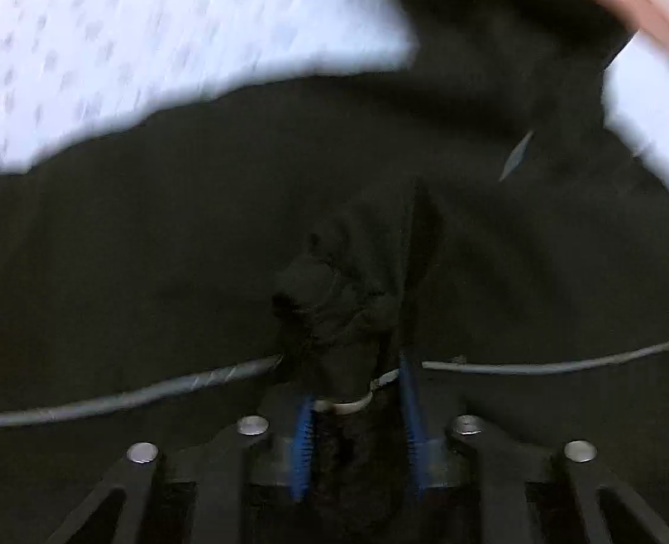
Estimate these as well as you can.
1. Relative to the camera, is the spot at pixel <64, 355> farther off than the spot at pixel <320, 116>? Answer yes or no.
no
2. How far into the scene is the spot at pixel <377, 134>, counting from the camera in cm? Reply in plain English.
The estimated depth of the spot at pixel <377, 134> from the camera is 17.9 centimetres.
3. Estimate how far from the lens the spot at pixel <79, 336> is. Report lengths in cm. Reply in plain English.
The spot at pixel <79, 336> sits 14.3 centimetres from the camera.
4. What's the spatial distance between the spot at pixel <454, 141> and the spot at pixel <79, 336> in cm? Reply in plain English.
The spot at pixel <79, 336> lies at a distance from the spot at pixel <454, 141> of about 21.5 centimetres.
